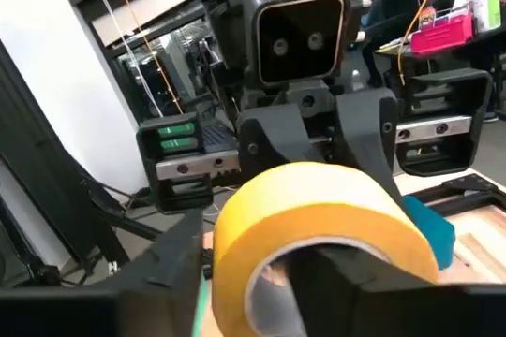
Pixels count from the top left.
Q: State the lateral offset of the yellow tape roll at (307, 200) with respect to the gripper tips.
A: right 0.012 metres
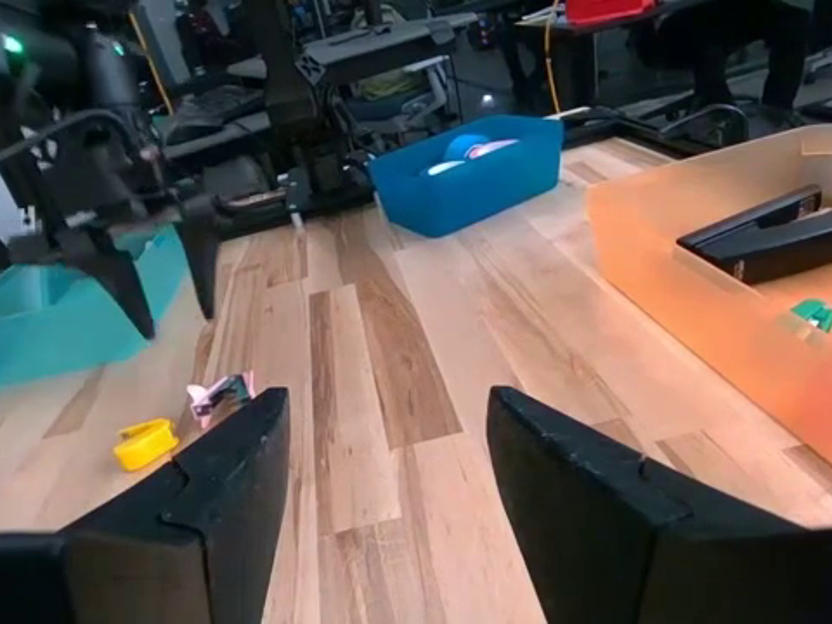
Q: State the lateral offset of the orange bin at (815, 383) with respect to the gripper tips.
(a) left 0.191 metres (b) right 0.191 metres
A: (b)
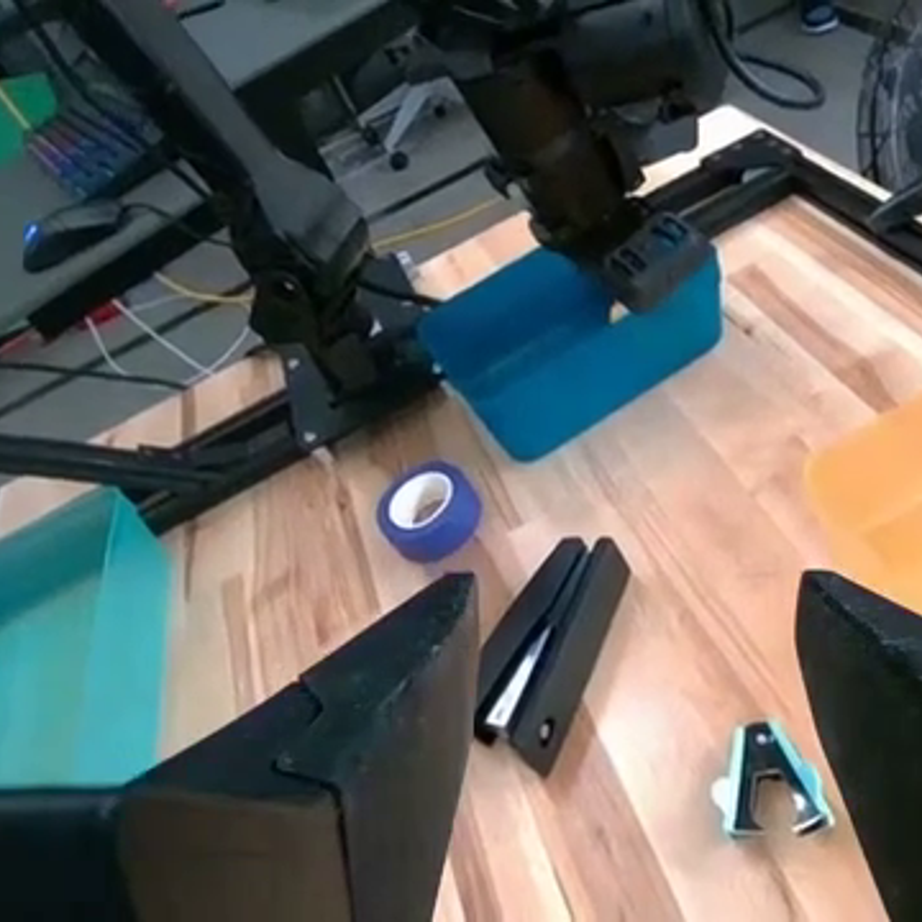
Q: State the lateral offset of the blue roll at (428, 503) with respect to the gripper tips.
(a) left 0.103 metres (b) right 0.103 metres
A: (a)
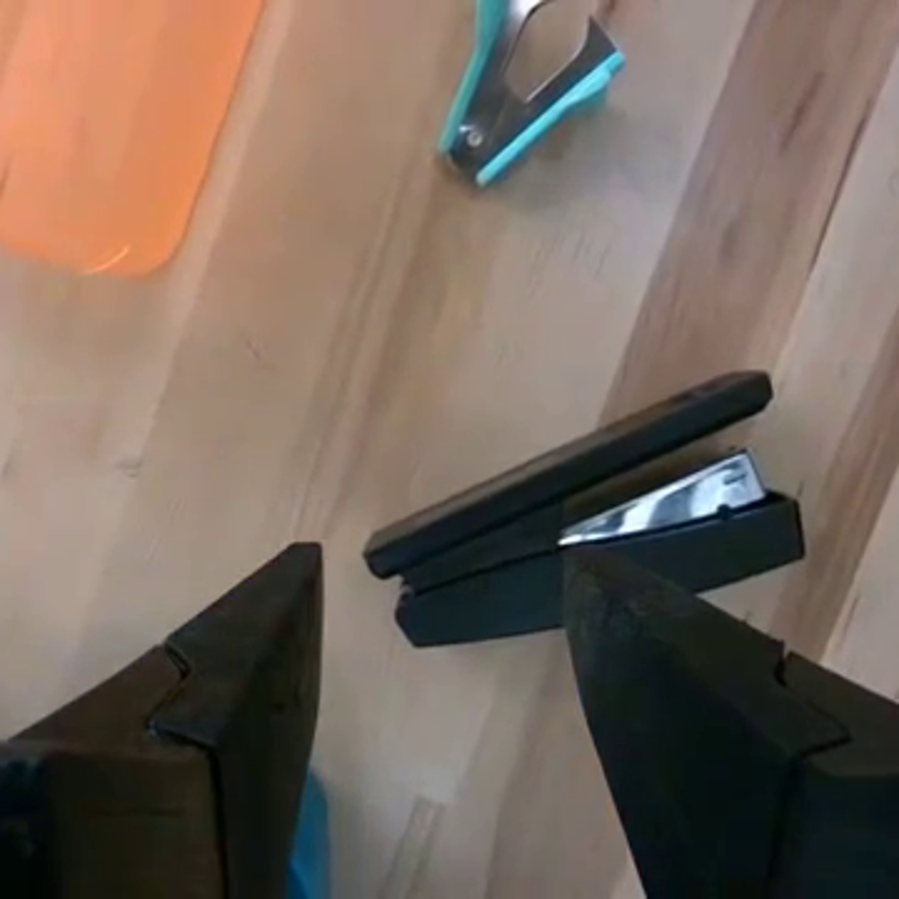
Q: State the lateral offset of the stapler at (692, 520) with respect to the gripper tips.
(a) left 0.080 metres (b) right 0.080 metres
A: (b)
